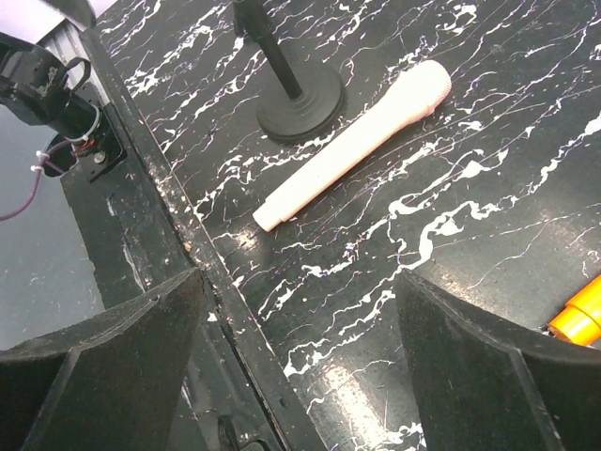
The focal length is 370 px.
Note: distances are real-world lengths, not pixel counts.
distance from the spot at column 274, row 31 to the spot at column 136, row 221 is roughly thirty-two centimetres
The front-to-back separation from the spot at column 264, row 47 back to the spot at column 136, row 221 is twelve centimetres.
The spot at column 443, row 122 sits thirty-seven centimetres from the camera.
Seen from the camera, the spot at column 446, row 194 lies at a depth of thirty-four centimetres.
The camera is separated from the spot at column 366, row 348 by thirty-two centimetres.
